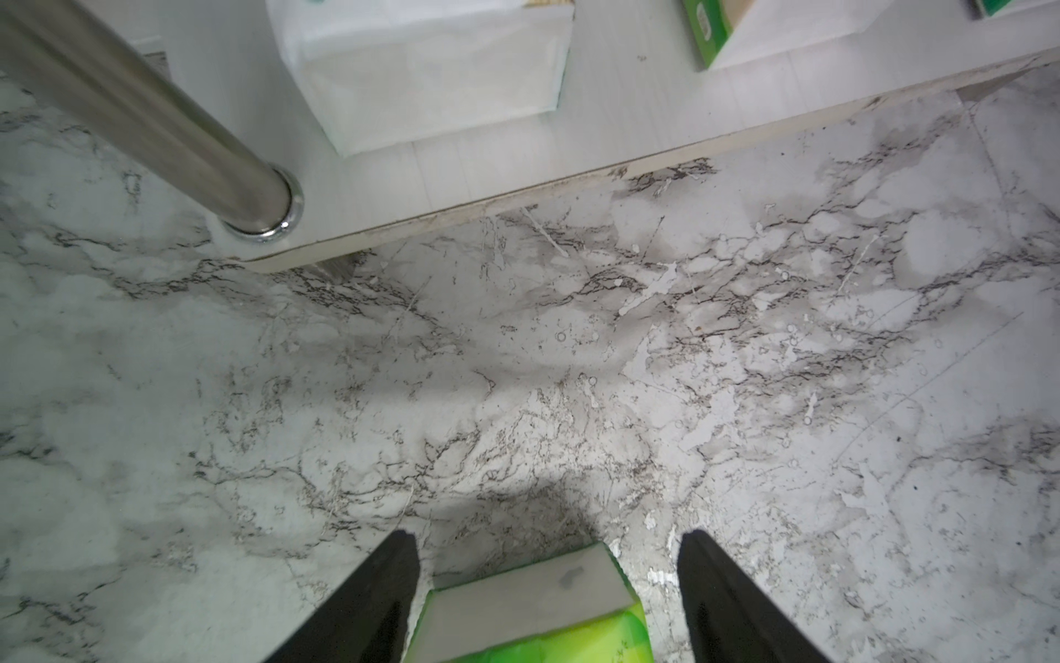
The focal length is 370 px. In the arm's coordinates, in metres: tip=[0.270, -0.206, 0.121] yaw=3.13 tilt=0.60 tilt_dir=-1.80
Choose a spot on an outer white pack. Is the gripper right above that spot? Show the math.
Outer white pack: at (403, 70)
Going straight down, the gripper lands at: (511, 458)
Gap right in the picture ~ -0.039 m
Gap up in the picture ~ 0.128 m
Picture right, in the arm's axes = (cos(yaw), sin(yaw)) = (cos(3.13), sin(3.13)) = (-1.000, 0.012)
Picture up, in the arm's axes = (-sin(yaw), cos(yaw)) = (-0.012, -1.000)
Move = gap right * picture right + gap up * picture up = -0.039 * (-1.000, 0.012) + 0.128 * (-0.012, -1.000) = (0.037, -0.128) m
Target = tip + move = (0.270, -0.206) + (0.037, -0.128) = (0.307, -0.334) m
Length of the move = sqrt(0.037**2 + (-0.128)**2) = 0.133 m
Lined up (within 0.02 m)? 0.133 >= 0.02, so no
